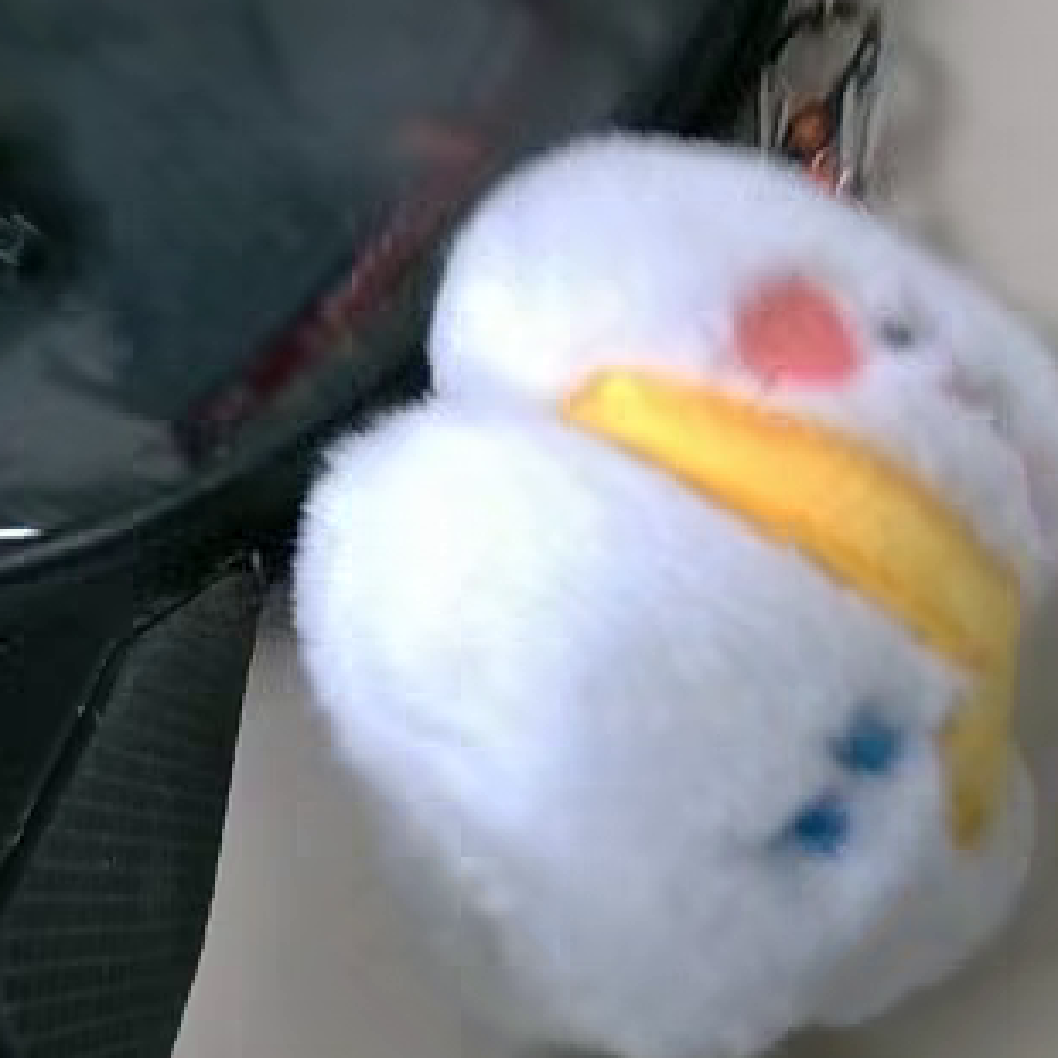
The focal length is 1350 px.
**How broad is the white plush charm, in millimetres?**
About 48 millimetres.

